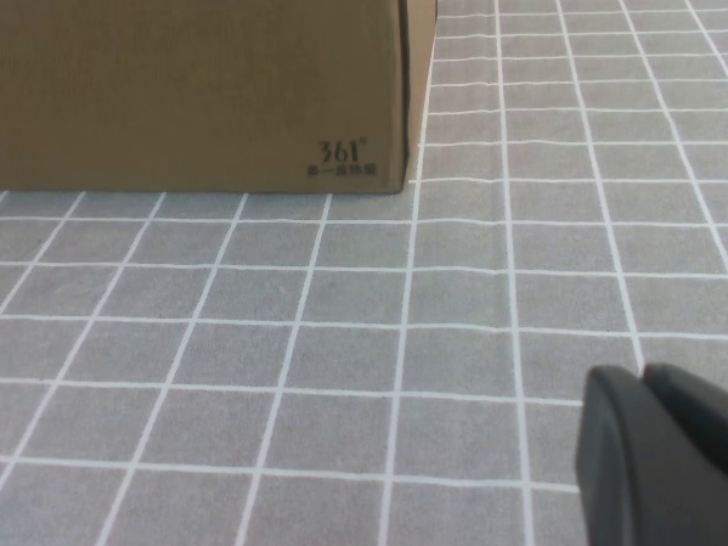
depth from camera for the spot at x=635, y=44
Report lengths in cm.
Roughly 53 centimetres.
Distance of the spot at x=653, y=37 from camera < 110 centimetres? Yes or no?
Yes.
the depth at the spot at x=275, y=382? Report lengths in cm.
Roughly 30 centimetres.
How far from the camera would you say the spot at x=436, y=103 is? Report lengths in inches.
Roughly 19 inches.
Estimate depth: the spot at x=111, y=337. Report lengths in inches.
Roughly 13 inches.
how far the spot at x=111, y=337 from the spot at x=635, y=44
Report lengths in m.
Roughly 0.42 metres.
